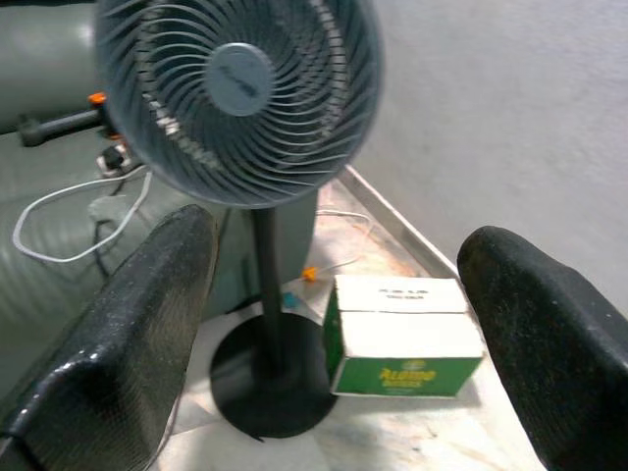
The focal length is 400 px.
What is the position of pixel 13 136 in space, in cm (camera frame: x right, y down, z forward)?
(-65.9, -21.0, 86.7)

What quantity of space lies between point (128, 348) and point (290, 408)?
83.7 cm

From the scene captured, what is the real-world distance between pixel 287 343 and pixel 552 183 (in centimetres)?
63.2

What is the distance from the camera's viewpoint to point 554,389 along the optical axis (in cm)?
6.7

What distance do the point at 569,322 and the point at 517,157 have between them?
79.7cm

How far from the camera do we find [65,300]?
609 mm

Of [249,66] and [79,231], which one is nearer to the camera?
[249,66]

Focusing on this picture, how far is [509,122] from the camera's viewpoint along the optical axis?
752 millimetres

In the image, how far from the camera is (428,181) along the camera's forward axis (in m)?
1.00

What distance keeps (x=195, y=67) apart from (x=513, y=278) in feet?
1.09

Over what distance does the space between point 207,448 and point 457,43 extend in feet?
3.12

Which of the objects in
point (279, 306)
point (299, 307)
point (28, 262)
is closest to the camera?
point (28, 262)

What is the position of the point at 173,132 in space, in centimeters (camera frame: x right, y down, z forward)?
(-13.1, -9.2, 36.7)

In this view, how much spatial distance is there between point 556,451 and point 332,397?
83.1 cm

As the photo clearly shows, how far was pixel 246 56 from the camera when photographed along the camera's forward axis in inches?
13.02

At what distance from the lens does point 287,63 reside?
34.3cm

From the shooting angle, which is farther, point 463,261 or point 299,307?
point 299,307

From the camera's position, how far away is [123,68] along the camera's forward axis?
33.8 cm

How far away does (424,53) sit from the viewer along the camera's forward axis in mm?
885

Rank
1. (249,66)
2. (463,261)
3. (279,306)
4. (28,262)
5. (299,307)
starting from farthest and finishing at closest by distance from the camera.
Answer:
(299,307), (279,306), (28,262), (249,66), (463,261)

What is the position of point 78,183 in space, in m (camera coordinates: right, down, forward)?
(-0.436, -0.092, 0.730)

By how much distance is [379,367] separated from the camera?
76.5 centimetres

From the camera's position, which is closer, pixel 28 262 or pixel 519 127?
pixel 28 262
